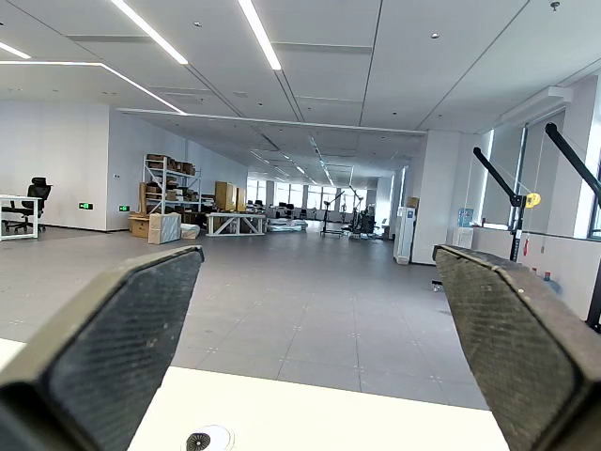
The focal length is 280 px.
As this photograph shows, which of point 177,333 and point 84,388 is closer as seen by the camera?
point 84,388

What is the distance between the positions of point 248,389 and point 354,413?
159 millimetres

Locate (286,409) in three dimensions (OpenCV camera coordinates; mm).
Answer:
(-37, 236, 395)

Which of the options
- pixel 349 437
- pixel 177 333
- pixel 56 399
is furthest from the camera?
pixel 349 437

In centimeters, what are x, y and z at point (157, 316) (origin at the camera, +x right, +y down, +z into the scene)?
(-3.9, 2.0, 7.2)

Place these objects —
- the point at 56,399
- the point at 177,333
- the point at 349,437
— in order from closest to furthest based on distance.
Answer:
the point at 56,399 → the point at 177,333 → the point at 349,437

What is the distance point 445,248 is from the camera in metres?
0.091

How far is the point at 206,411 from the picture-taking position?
0.379 metres

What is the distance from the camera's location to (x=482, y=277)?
7.4 centimetres

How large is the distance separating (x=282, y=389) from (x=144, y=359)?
0.420 metres

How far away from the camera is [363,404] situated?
1.373 ft

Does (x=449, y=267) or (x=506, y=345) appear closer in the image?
(x=506, y=345)

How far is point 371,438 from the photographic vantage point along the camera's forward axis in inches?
14.11

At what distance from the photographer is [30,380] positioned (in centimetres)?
4.2

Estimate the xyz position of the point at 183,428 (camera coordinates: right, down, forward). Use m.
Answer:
(-0.157, 0.230, 0.344)

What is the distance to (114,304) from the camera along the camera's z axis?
0.058 meters

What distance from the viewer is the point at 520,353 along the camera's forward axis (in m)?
0.060

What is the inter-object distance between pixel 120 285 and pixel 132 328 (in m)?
0.010

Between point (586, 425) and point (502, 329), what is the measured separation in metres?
0.022

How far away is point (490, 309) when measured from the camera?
70 millimetres

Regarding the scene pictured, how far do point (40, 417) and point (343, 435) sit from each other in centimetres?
39.2
